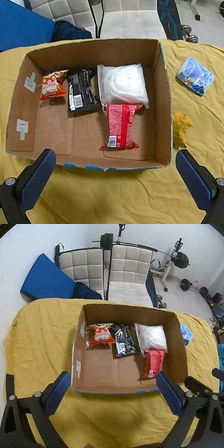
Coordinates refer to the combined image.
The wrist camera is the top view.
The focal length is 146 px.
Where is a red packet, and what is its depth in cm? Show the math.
Pixel: (120, 123)
Edges: (119, 149), (123, 104)
Size in pixels = √((123 - 119)² + (149 - 104)²) = 45 px
Actual size ≈ 9.8 cm
Depth = focal length × actual size / size in pixels = 146 × 9.8 / 45 = 31.8 cm
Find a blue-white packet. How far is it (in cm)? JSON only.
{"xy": [196, 75], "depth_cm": 34.3}
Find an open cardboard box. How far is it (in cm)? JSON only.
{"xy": [163, 102], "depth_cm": 28.1}
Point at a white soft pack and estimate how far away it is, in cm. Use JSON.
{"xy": [123, 85], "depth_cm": 30.8}
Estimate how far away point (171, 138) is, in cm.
22.5
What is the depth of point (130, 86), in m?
0.307
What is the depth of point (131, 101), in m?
0.310
